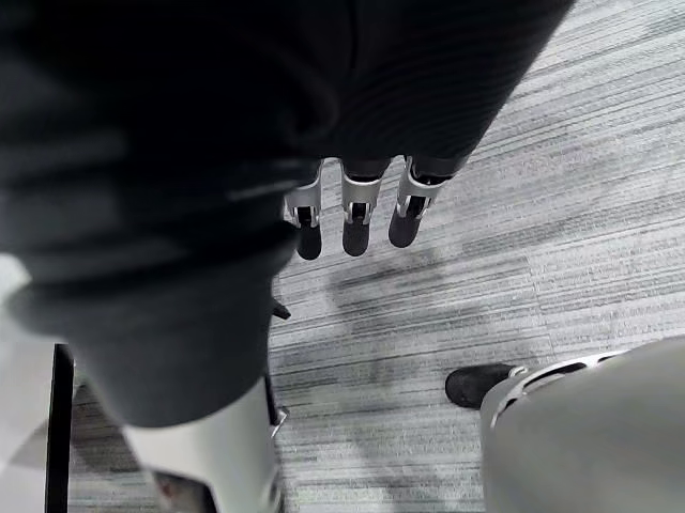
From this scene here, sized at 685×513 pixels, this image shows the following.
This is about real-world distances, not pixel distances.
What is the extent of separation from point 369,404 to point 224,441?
0.56m

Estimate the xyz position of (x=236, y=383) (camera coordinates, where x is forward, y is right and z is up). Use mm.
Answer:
(68, -21, -24)

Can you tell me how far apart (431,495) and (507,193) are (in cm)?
51.8

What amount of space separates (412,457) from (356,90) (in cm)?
61.2

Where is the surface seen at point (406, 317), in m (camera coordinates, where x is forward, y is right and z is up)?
(0.581, 0.131, -0.087)

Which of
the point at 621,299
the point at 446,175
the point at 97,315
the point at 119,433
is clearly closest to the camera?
the point at 97,315

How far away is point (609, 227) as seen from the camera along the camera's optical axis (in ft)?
1.63

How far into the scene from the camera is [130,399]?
0.06 meters

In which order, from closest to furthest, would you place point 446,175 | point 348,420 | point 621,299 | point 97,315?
point 97,315, point 446,175, point 621,299, point 348,420

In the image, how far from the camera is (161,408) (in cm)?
6.4

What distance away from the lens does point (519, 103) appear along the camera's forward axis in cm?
57.4

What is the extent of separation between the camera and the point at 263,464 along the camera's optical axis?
82 mm

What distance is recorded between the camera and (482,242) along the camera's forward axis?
1.826ft

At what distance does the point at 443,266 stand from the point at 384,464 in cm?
35.8

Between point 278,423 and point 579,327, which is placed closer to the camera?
point 579,327

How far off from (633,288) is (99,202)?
64.3 centimetres

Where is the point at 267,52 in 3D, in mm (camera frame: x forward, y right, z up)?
(42, -9, 28)

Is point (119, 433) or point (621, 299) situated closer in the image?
point (621, 299)

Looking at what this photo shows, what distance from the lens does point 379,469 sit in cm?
55.8

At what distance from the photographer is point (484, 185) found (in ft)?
1.87

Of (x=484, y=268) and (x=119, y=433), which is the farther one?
(x=119, y=433)

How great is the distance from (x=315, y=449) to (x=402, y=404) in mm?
190

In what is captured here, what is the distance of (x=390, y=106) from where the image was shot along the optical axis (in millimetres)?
60
